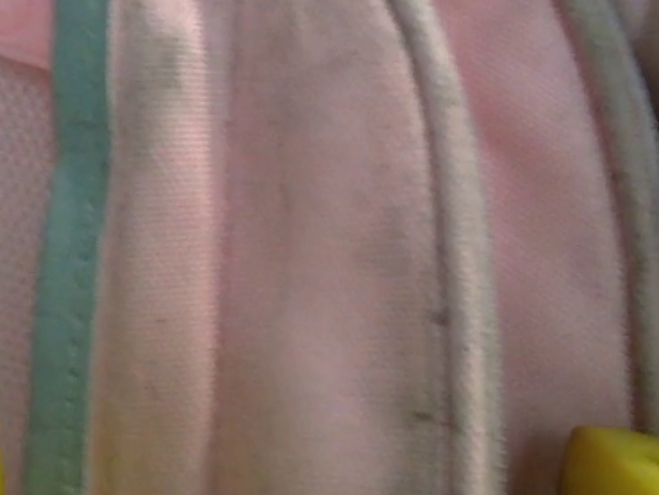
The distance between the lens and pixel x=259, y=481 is 93 mm.
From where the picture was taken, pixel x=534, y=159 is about 98 mm away.
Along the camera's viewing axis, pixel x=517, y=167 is 99 mm out.
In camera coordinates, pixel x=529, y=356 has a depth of 98 mm.
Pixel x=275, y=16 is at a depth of 92 mm.
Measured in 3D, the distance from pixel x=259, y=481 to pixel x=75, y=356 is 30 mm.
